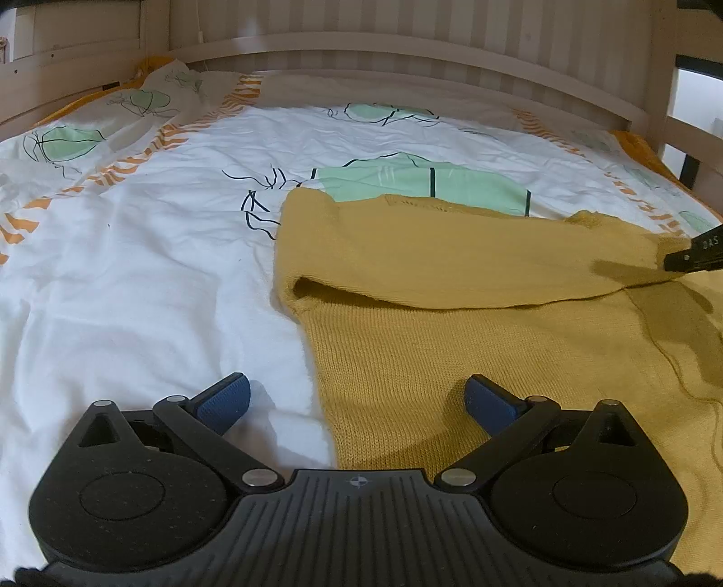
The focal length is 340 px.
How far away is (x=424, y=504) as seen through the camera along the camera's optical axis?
0.174 ft

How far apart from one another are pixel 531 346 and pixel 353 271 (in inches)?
3.69

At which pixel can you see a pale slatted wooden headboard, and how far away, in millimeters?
[406,49], 816 millimeters

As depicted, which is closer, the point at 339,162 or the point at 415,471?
the point at 415,471

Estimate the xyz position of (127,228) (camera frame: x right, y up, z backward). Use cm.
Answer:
(-16.6, 5.3, -19.7)

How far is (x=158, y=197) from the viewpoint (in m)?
0.258

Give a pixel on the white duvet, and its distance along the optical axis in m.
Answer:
(135,294), 0.151 m

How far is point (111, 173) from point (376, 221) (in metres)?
0.382

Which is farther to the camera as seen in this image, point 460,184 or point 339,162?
point 339,162

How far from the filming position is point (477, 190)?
0.298m

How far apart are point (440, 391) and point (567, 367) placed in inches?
2.57

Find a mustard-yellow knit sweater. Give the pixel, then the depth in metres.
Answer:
(452, 361), 0.132 metres

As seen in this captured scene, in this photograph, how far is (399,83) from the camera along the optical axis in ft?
2.782

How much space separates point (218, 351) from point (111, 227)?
0.536ft

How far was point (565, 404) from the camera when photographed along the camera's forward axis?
11.4 cm

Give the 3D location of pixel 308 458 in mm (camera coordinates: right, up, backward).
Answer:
(-16, -50, -99)

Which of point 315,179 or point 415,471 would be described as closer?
point 415,471

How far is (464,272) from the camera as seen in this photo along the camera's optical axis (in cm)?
18.2

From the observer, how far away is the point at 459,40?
0.793 meters

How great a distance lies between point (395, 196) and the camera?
0.281 metres
